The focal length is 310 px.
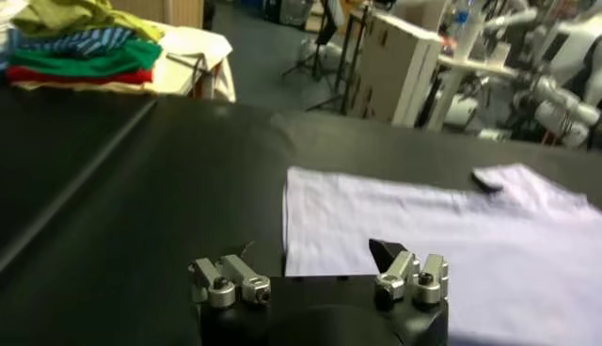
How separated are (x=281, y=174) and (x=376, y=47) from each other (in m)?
1.452

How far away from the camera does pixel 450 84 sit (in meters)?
1.538

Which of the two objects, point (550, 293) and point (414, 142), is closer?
point (550, 293)

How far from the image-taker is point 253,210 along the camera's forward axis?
1.231 feet

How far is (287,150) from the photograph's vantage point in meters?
0.501

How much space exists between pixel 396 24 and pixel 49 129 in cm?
142.4

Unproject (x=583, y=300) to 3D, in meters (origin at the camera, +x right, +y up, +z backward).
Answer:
(0.312, -0.140, -0.339)

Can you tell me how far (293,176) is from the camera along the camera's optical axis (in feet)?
1.457

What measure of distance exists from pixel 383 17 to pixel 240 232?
5.316 feet

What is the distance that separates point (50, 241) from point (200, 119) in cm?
29.9

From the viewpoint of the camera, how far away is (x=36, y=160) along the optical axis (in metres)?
0.384

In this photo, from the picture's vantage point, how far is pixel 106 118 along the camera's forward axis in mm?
494

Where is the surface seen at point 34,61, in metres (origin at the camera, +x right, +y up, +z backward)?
(-0.460, 0.193, -0.527)

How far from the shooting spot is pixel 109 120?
19.29 inches

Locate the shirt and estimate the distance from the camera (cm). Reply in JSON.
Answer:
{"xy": [441, 236], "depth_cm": 39.2}

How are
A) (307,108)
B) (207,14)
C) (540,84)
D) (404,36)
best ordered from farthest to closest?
(207,14) → (307,108) → (540,84) → (404,36)

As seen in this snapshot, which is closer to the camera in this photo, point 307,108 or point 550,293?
point 550,293

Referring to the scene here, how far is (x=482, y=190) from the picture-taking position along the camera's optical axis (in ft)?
1.634
